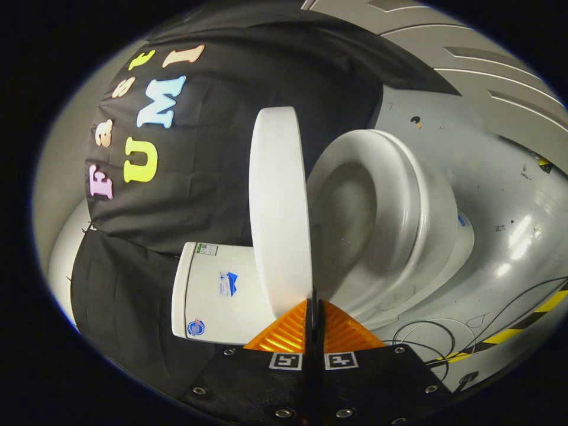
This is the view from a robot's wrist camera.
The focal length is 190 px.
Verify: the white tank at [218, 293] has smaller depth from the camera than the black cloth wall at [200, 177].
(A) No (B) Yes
B
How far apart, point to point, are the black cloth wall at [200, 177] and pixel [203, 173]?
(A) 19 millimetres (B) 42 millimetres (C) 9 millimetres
B
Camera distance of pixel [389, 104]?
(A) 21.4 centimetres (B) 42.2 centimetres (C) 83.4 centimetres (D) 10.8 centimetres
C
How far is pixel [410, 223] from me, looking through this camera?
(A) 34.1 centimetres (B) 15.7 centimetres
B
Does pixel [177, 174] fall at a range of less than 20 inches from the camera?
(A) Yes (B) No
B
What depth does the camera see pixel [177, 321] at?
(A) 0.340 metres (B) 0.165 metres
A
